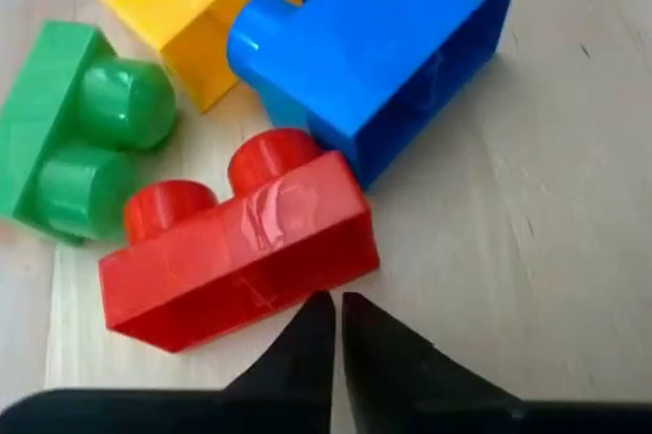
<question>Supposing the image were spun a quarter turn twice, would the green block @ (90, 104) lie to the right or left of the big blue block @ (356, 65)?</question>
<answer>right</answer>
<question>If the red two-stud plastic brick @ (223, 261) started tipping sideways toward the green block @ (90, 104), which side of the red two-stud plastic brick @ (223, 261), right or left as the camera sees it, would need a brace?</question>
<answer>left</answer>
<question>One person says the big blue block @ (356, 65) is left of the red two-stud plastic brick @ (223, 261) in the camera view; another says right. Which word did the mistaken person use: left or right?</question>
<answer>left</answer>
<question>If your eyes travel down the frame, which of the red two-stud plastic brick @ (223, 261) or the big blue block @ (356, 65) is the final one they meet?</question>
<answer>the red two-stud plastic brick</answer>
